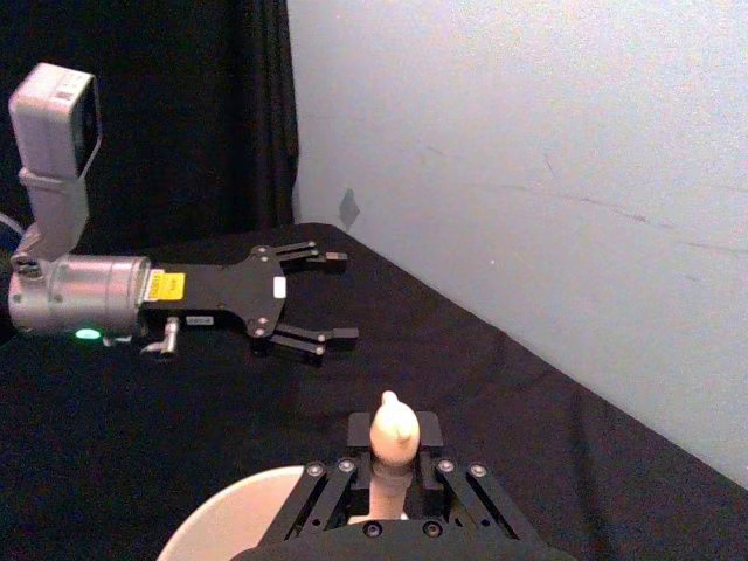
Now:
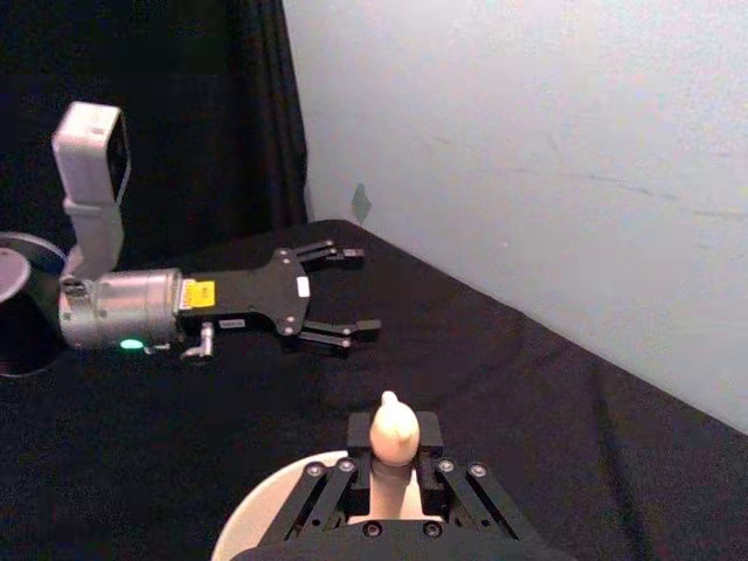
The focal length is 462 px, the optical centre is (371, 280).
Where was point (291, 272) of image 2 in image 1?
[268, 271]
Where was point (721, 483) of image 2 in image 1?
[699, 525]
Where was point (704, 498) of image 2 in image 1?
[681, 541]
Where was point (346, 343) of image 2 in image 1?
[320, 350]
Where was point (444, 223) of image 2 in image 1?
[432, 236]
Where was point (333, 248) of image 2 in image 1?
[315, 250]
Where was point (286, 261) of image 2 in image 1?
[264, 259]
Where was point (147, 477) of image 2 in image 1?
[93, 481]
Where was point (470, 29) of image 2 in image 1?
[474, 40]
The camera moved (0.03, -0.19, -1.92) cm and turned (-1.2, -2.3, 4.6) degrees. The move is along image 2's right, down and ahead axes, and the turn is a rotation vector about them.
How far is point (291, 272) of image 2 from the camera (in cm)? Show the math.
Match in image 1: (268, 271)
Lens distortion: small
With the camera's turn undone = (268, 271) rotated by (1.2, 2.3, -4.6) degrees = (286, 269)
Disparity in x = 286 - 291 = -5 px, too small to triangulate
Depth by eye: about 36.8 cm
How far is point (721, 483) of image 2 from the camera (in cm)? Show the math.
Match in image 1: (699, 525)
Lens distortion: small
With the camera's turn undone = (699, 525) rotated by (1.2, 2.3, -4.6) degrees = (743, 492)
Disparity in x = 743 - 721 = 22 px
Pixels from centre = 743 - 371 = 372 px
Depth = (focal length * move right - pixels from centre * move ahead) / disparity = (462 * 0.03 - 372 * (-1.92)) / 22 = (13.86 - (-714.24)) / 22 = 728.1 / 22 = 33.1 cm
